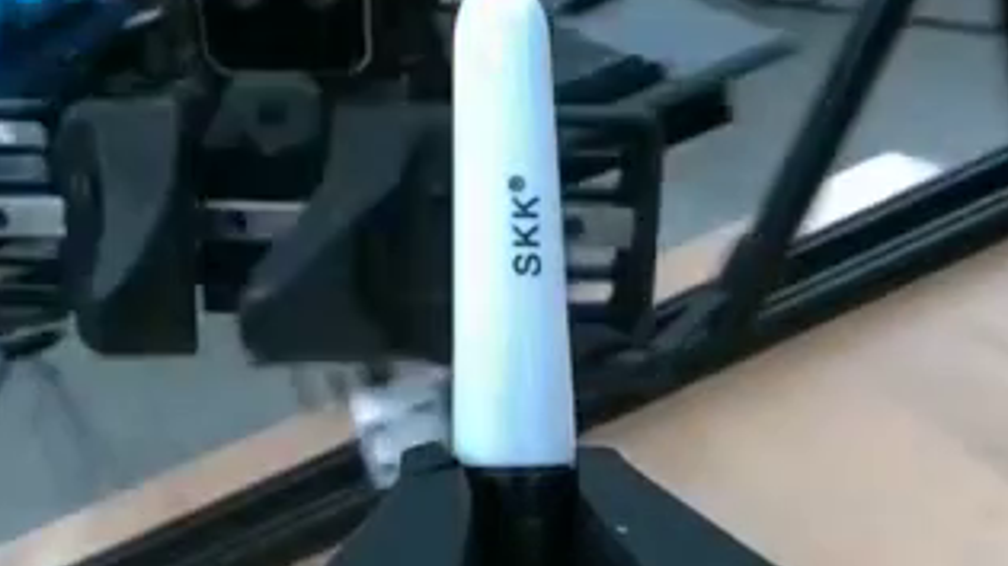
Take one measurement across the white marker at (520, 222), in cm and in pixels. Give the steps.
True size ≈ 1.1 cm
Edge pixels: (452, 222), (561, 222)
Size in the image = 561 - 452 = 109 px
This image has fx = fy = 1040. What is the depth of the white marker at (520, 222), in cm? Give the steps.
Depth = focal length * true size / size in the image = 1040 * 1.1 / 109 = 10.5 cm
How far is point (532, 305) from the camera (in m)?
0.100
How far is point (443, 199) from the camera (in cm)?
22.8
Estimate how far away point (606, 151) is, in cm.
24.1
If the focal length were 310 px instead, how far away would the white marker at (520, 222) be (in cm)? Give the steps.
Depth = focal length * true size / size in the image = 310 * 1.1 / 109 = 3.1 cm
